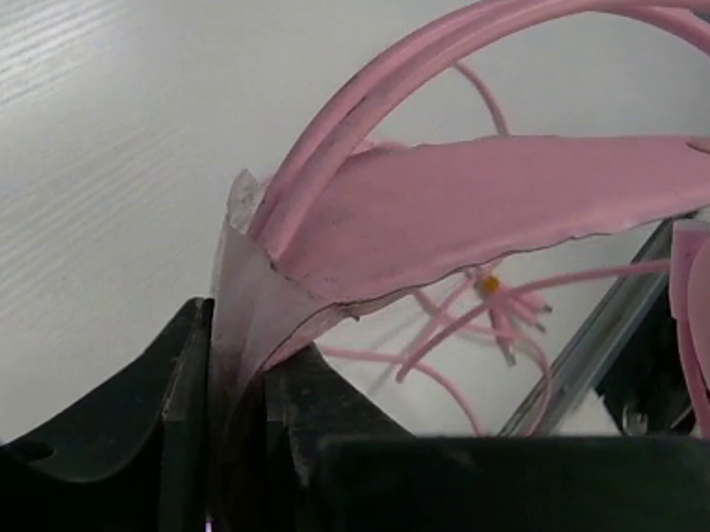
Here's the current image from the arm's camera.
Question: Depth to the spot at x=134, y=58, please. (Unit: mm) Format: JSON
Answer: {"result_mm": 361}

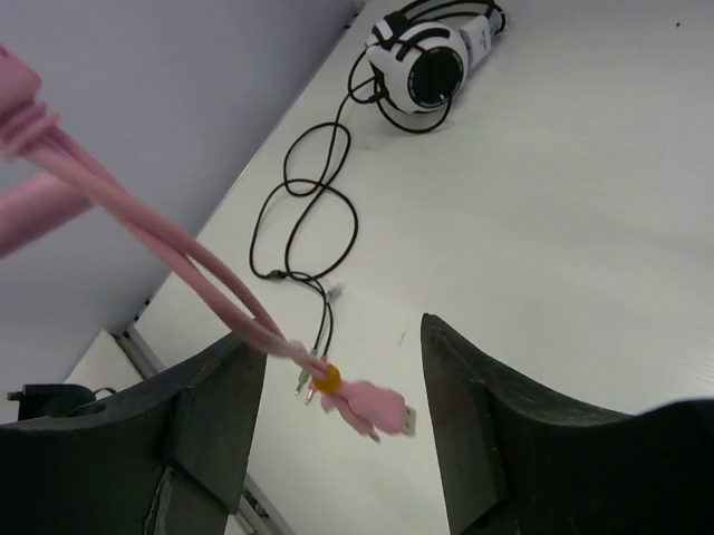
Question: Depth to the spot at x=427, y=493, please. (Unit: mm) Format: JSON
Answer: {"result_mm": 323}

